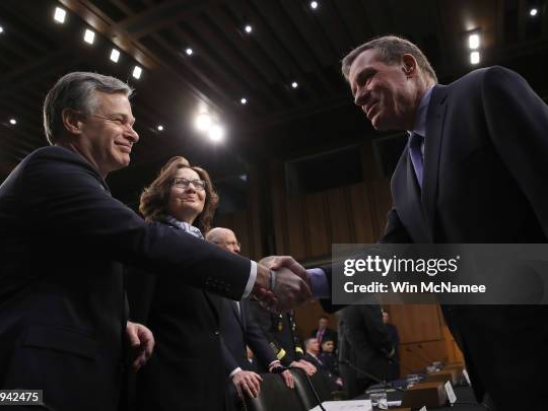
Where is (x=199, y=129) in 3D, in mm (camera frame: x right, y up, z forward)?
(-1141, 1165, 7267)

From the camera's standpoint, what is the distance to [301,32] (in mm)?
5874

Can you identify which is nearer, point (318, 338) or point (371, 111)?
point (371, 111)

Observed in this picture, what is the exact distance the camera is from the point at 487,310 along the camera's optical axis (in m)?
0.99

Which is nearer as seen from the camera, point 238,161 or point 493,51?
point 493,51

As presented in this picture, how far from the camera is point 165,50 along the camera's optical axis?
234 inches

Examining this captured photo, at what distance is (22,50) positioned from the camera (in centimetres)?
579

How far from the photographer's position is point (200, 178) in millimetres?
2308

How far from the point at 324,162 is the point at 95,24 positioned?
5248 mm

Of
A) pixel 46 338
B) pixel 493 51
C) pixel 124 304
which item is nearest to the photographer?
pixel 46 338

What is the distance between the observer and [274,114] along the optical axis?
7.75 m

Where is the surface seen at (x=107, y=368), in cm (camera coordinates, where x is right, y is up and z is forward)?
(-39, -38, 110)

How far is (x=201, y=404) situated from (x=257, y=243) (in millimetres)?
7579

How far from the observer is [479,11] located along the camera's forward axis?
5677mm

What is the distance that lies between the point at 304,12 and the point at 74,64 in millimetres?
2951

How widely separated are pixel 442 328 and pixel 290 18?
5.46 m

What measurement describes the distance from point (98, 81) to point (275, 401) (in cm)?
139

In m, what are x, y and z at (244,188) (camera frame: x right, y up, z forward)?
(-0.64, 0.37, 10.13)

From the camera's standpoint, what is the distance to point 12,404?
0.92 metres

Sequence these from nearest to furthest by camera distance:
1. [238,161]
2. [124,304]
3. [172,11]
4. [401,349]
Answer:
[124,304] → [172,11] → [401,349] → [238,161]

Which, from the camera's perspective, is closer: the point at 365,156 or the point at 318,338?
the point at 318,338

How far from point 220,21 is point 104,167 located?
453 centimetres

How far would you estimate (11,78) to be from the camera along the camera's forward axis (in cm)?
614
